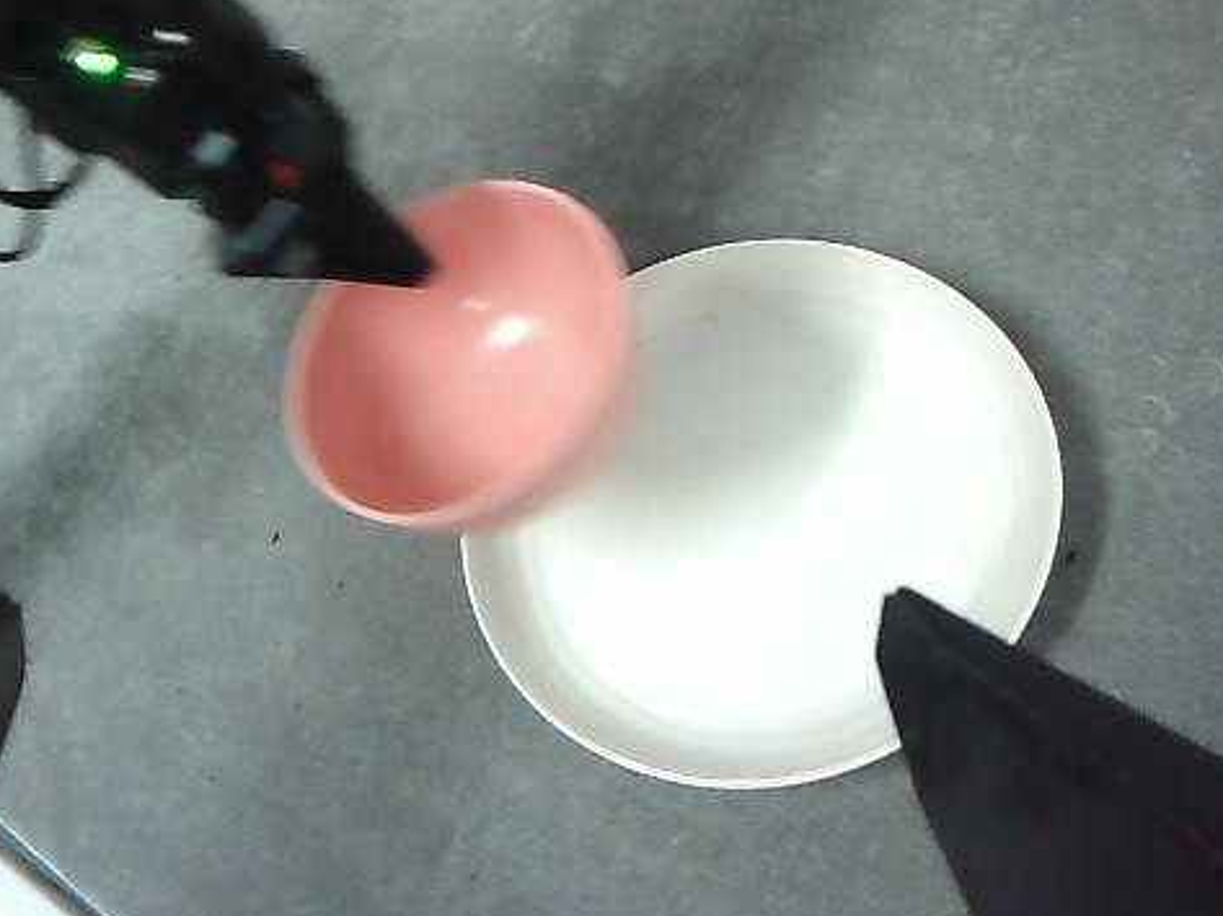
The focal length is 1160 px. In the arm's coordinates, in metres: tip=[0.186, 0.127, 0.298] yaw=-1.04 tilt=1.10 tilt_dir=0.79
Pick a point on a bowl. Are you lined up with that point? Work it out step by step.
Bowl: pixel (456, 394)
Where the gripper would land, going straight down: below the picture
Gap right in the picture ≈ -0.105 m
Gap up in the picture ≈ 0.203 m
Picture right, in the arm's axes = (cos(yaw), sin(yaw)) = (cos(-1.04), sin(-1.04)) = (0.506, -0.862)
Picture up, in the arm's axes = (-sin(yaw), cos(yaw)) = (0.862, 0.506)
Move = gap right * picture right + gap up * picture up = -0.105 * (0.506, -0.862) + 0.203 * (0.862, 0.506) = (0.122, 0.193) m
Goal = tip + move = (0.186, 0.127) + (0.122, 0.193) = (0.308, 0.320) m
Distance to move = sqrt(0.122^2 + 0.193^2) = 0.228 m
Lined up (within 0.02 m)? 0.228 >= 0.02, so no
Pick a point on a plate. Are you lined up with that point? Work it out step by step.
Plate: pixel (766, 505)
Where the gripper would land, going straight down: below the picture
Gap right in the picture ≈ -0.009 m
Gap up in the picture ≈ 0.157 m
Picture right, in the arm's axes = (cos(yaw), sin(yaw)) = (cos(-1.04), sin(-1.04)) = (0.506, -0.862)
Picture up, in the arm's axes = (-sin(yaw), cos(yaw)) = (0.862, 0.506)
Move = gap right * picture right + gap up * picture up = -0.009 * (0.506, -0.862) + 0.157 * (0.862, 0.506) = (0.131, 0.087) m
Goal = tip + move = (0.186, 0.127) + (0.131, 0.087) = (0.317, 0.214) m
Distance to move = sqrt(0.131^2 + 0.087^2) = 0.157 m
Lined up (within 0.02 m)? 0.157 >= 0.02, so no
